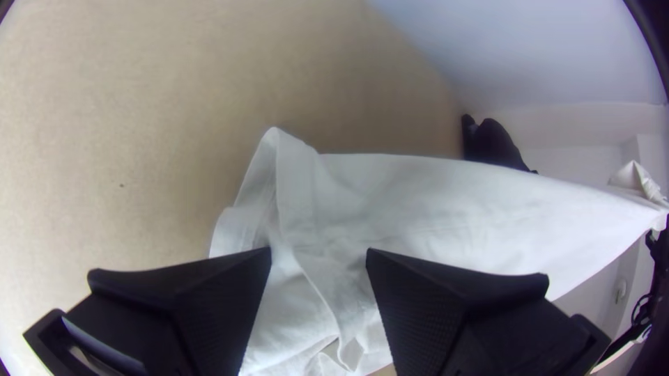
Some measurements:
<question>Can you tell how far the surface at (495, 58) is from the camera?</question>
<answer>42.8 cm</answer>
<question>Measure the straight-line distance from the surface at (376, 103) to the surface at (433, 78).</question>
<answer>24.8 cm</answer>
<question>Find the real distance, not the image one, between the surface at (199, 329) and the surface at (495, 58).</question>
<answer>73.6 cm</answer>
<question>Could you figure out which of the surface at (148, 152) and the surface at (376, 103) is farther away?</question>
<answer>the surface at (376, 103)</answer>
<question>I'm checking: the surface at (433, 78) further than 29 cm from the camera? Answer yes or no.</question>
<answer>yes</answer>
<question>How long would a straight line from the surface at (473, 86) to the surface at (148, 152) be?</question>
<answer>84.0 cm</answer>
